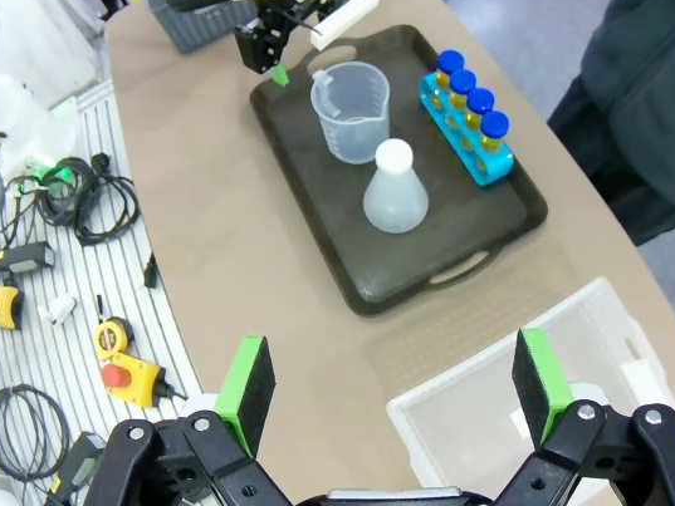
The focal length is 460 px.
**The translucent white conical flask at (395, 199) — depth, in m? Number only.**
0.528

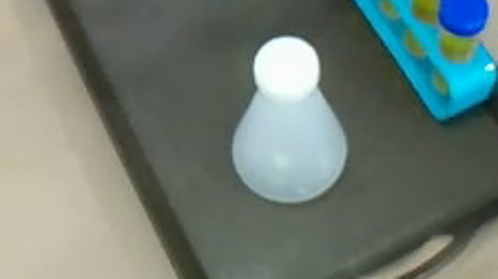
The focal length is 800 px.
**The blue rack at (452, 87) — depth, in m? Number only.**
0.562

